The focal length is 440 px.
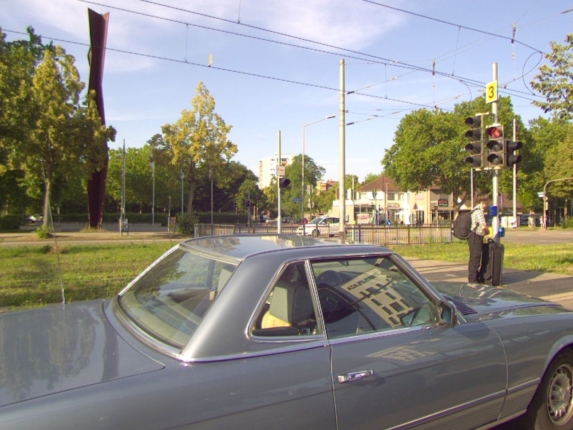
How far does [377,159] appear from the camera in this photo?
61.2 meters

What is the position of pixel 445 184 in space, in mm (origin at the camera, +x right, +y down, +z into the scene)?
(21230, -3992, 59414)

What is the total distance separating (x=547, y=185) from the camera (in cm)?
5678

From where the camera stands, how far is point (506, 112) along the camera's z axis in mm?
60948

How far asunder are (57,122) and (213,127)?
11.5 metres

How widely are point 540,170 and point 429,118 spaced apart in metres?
15.9

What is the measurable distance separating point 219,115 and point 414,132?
32573mm

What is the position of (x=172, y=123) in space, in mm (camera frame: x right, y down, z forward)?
(-8298, -6375, 31386)

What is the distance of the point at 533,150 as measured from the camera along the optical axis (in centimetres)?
6059

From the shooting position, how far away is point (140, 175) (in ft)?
213

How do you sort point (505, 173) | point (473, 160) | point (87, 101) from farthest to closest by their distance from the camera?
point (505, 173) → point (87, 101) → point (473, 160)

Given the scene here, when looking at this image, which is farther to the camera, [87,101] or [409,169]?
[409,169]

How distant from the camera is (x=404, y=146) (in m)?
54.7

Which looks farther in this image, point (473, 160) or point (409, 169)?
point (409, 169)

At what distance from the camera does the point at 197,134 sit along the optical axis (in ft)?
98.2

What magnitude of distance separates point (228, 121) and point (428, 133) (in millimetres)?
33598

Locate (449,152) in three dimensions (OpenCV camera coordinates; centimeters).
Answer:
(2012, -746, 5485)

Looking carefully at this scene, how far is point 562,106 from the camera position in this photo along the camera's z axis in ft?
39.8

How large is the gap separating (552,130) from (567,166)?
1833cm

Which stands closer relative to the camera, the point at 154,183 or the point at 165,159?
the point at 165,159

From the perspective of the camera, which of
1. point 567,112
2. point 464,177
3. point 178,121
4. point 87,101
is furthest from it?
point 464,177

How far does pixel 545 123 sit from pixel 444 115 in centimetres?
2523

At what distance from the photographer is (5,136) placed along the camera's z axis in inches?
517
